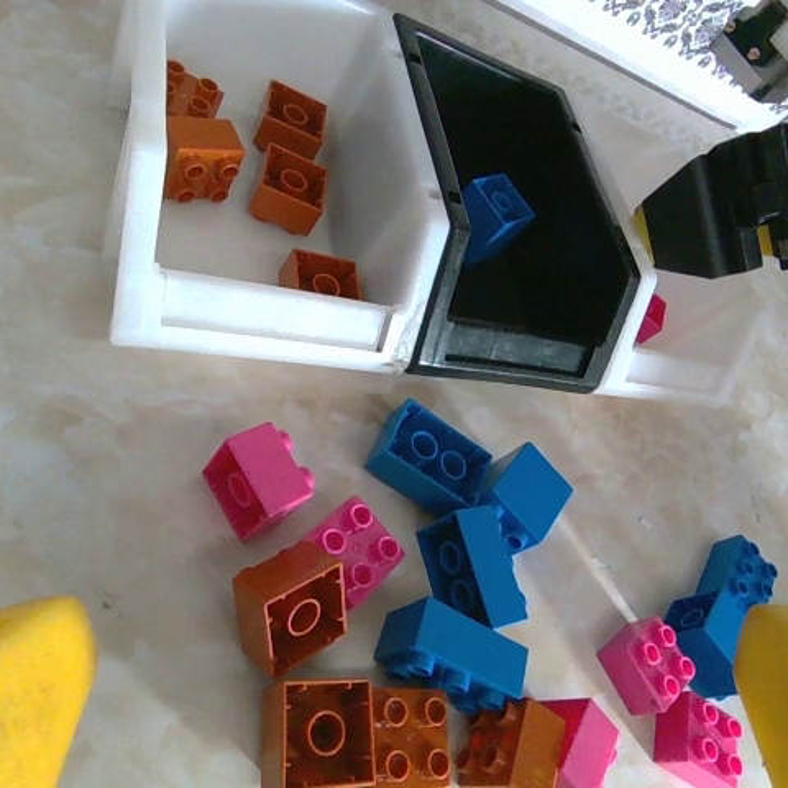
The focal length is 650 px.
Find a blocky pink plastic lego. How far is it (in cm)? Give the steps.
Pixel: (258, 483)
Edges: (233, 435), (281, 518)
Span in pixels = sqrt((281 - 233)^2 + (518 - 435)^2) = 96 px
Real span ≈ 3.3 cm
Distance = focal length * real span / span in pixels = 650 * 3.3 / 96 = 22.3 cm
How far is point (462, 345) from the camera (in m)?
0.296
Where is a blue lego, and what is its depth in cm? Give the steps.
Pixel: (432, 647)
Edges: (385, 624), (520, 690)
Span in pixels = sqrt((520 - 385)^2 + (690 - 624)^2) = 150 px
Real span ≈ 5.5 cm
Distance = focal length * real span / span in pixels = 650 * 5.5 / 150 = 23.8 cm
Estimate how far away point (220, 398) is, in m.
0.264
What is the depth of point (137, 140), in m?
0.204
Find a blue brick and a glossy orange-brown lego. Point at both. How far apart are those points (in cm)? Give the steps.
Blue brick: pixel (465, 557), depth ≈ 26.0 cm
Glossy orange-brown lego: pixel (291, 608), depth ≈ 20.9 cm
Difference across the image ≈ 6.1 cm
Depth difference = 26.0 - 20.9 = 5.1 cm
Distance = sqrt(difference across the image^2 + depth difference^2) = sqrt(6.1^2 + 5.1^2) = 8.0 cm
